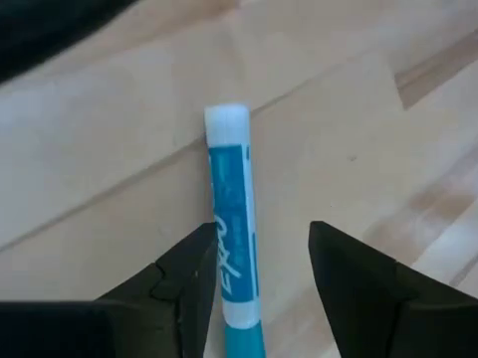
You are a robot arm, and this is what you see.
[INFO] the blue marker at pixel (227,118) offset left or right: left: 1.4 cm
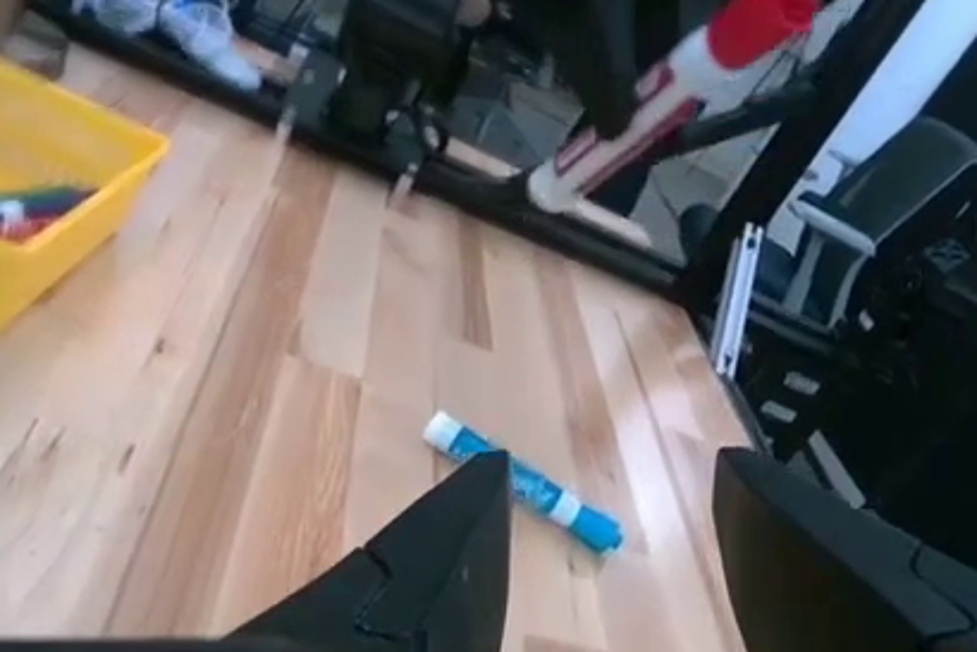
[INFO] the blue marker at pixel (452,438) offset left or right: left: 6.3 cm
